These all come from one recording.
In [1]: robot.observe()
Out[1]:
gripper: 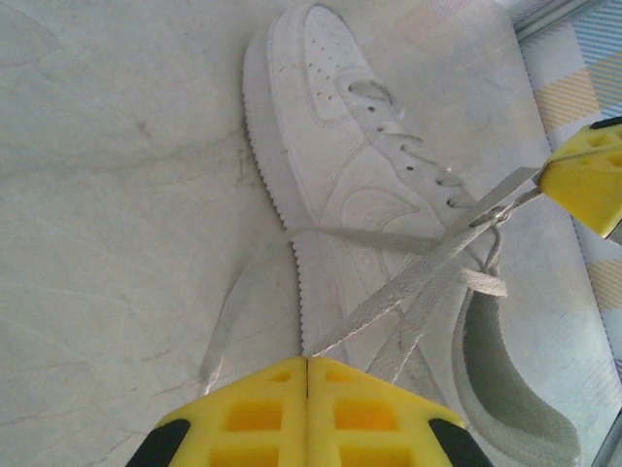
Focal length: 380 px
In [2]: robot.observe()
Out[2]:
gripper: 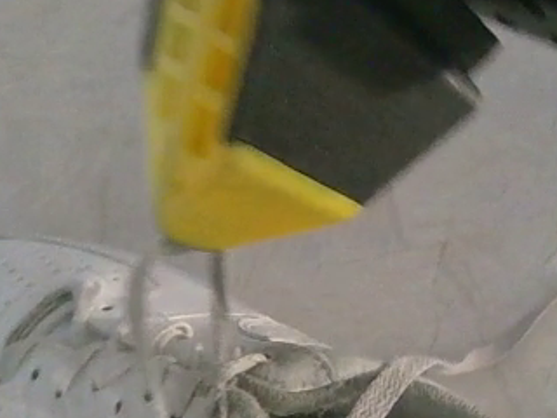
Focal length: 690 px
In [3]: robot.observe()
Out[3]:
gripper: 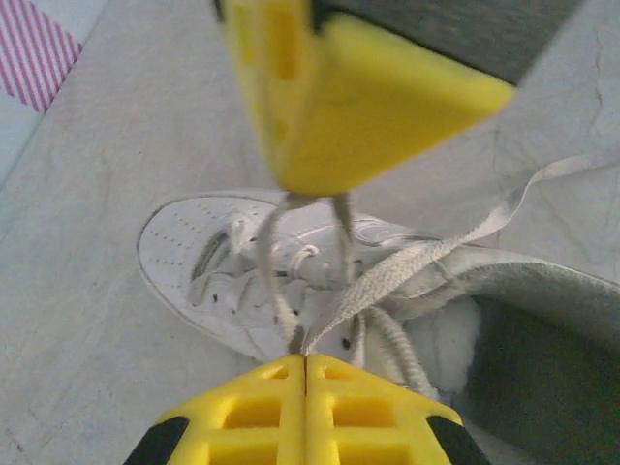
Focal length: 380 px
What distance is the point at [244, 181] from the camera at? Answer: Looks like 0.276 m.
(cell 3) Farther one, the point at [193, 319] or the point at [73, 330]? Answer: the point at [73, 330]
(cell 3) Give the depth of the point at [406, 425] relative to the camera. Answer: The camera is 0.061 m from the point at [406, 425].
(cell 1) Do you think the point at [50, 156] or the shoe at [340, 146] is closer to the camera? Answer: The point at [50, 156], by the look of it.
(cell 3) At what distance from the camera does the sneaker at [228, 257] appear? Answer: 0.177 m from the camera.
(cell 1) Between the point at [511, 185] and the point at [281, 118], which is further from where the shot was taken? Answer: The point at [281, 118] is more distant.
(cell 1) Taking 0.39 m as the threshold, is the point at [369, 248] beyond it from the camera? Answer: no
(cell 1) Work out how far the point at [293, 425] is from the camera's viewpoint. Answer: Approximately 0.062 m.
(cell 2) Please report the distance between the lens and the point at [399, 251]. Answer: 0.314 m.
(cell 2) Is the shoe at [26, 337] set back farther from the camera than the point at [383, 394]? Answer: yes
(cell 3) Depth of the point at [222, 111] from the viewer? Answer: Roughly 0.306 m.
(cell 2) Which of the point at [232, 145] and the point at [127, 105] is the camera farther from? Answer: The point at [127, 105] sits farther back.
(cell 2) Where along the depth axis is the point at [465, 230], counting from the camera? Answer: About 0.316 m from the camera.
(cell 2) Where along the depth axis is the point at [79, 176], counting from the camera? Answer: Roughly 0.363 m from the viewpoint.
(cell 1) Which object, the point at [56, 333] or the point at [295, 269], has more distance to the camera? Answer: The point at [295, 269] is the farther one.
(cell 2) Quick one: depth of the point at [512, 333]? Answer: I'd say 0.285 m.
